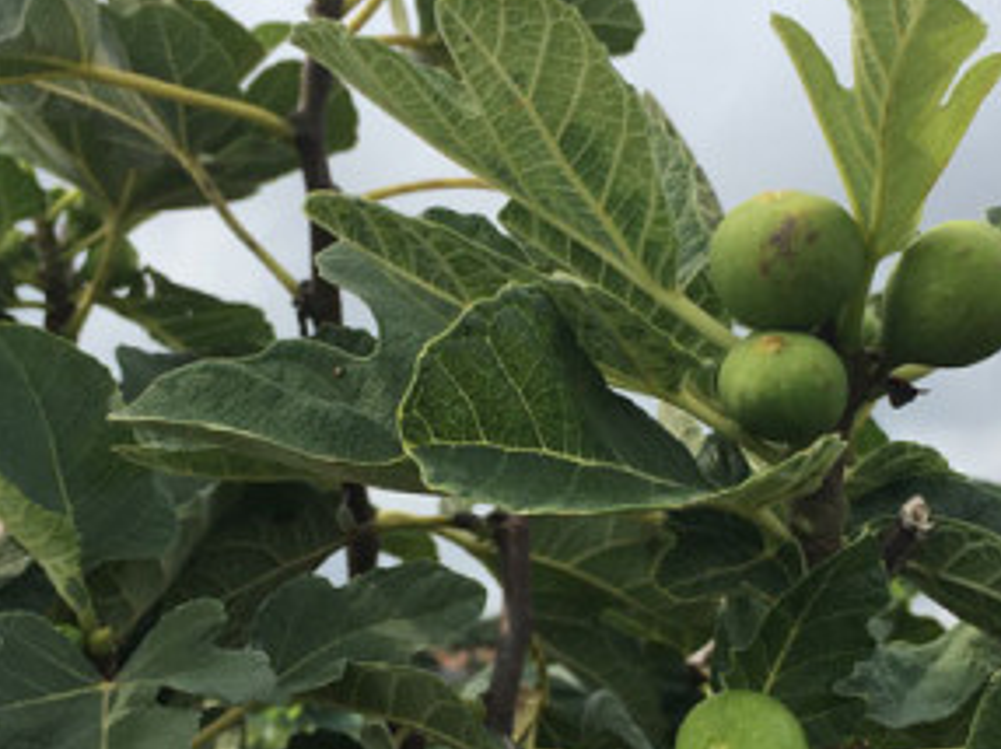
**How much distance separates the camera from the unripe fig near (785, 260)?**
The depth is 0.660m.

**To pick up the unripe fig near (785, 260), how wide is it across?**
Looks like 0.036m.

